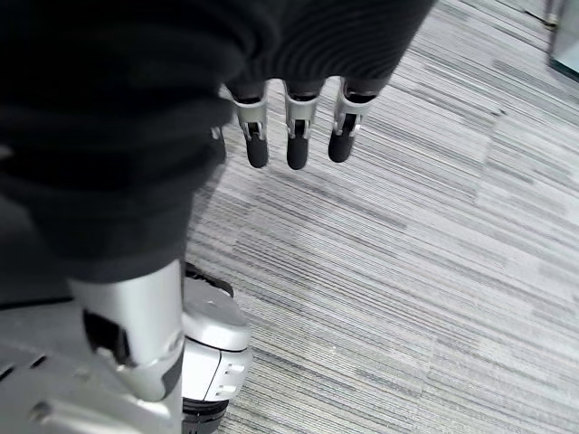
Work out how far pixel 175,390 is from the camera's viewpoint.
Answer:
135 mm
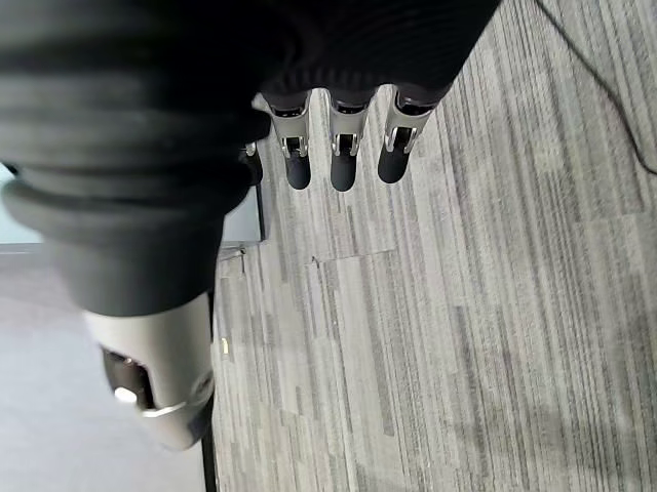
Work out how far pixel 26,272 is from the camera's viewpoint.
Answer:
1009 mm
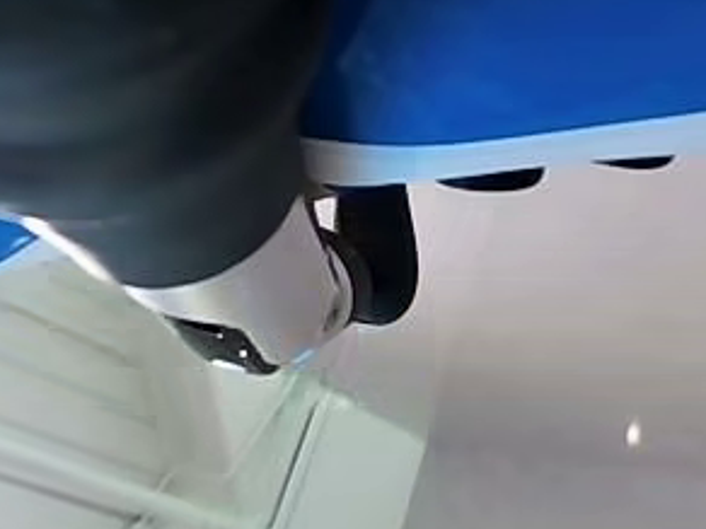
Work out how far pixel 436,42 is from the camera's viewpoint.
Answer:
95 mm
